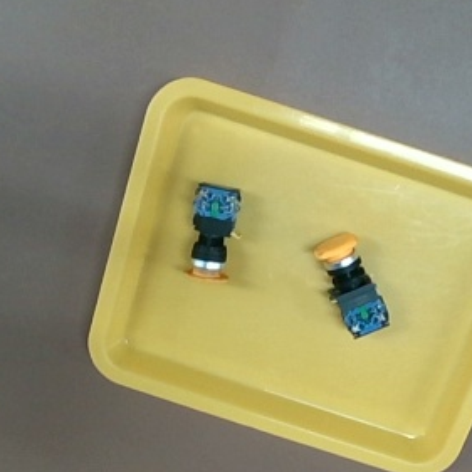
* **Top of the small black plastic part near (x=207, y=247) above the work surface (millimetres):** 32
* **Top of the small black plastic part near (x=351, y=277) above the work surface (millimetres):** 27
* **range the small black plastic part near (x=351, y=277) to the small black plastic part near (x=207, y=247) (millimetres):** 118
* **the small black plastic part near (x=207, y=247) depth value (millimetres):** 523
